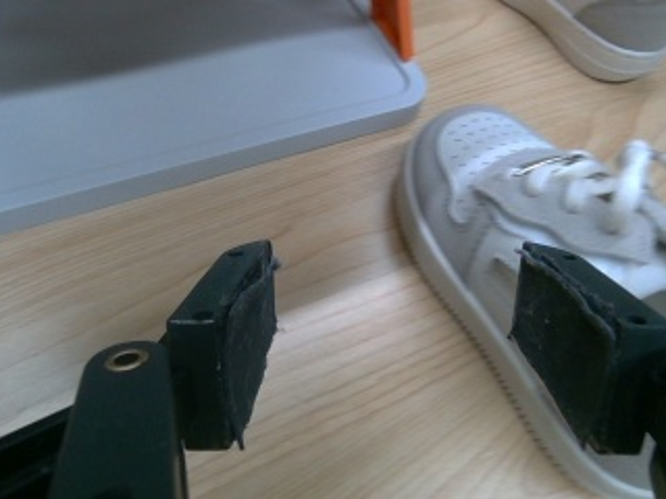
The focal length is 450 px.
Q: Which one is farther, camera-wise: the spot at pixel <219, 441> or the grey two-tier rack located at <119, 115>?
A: I'd go with the grey two-tier rack located at <119, 115>.
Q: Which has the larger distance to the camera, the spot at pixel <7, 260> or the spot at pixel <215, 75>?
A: I think the spot at pixel <215, 75>.
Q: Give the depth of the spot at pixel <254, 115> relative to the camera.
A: About 8.3 inches from the camera.
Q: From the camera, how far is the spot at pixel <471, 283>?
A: 6.3 inches or so.
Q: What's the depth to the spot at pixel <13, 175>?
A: Maybe 7.2 inches.
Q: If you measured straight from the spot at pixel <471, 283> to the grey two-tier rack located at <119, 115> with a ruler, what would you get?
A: roughly 6.6 inches
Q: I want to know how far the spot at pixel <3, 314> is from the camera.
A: Depth: 6.5 inches.
